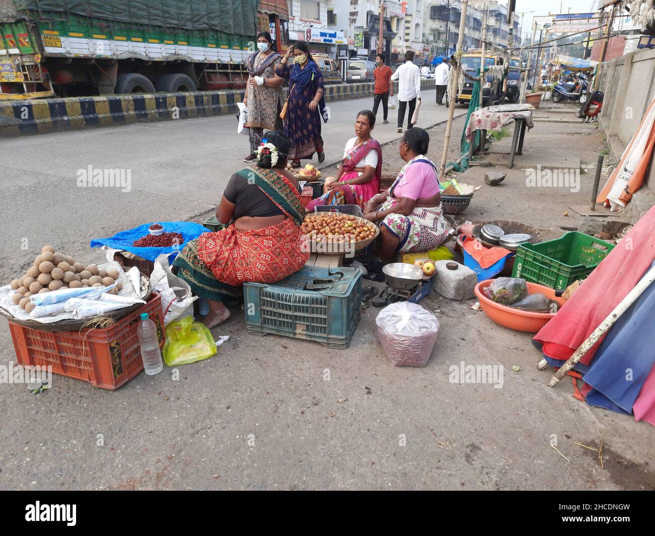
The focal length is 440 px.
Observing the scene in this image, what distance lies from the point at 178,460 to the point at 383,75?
12060 millimetres

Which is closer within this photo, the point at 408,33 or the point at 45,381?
the point at 45,381

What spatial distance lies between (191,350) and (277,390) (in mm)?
671

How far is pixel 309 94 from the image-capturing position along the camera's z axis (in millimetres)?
7199

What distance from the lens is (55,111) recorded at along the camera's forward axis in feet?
32.1

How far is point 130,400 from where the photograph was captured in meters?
2.48

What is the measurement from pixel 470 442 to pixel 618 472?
68 cm

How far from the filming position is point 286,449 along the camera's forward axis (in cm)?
219

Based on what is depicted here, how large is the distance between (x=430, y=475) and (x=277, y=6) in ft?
66.7

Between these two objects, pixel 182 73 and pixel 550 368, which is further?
pixel 182 73

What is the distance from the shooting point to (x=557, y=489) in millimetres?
2006

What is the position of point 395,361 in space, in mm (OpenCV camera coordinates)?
(437, 597, 2824)

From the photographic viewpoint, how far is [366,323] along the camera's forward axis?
3330 mm

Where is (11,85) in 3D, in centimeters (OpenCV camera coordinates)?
(-757, -438, 1056)

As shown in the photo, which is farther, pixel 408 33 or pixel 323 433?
pixel 408 33

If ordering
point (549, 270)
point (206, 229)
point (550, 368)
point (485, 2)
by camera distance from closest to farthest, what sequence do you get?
point (550, 368) < point (549, 270) < point (206, 229) < point (485, 2)

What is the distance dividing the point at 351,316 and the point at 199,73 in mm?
15339

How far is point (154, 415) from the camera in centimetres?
238

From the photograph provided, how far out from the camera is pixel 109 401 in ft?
8.09

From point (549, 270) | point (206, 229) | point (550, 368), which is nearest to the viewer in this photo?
point (550, 368)

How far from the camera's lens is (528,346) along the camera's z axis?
3055mm

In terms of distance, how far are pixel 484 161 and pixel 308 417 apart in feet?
26.1

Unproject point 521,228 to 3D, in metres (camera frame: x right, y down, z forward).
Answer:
(1.92, -0.39, 4.37)
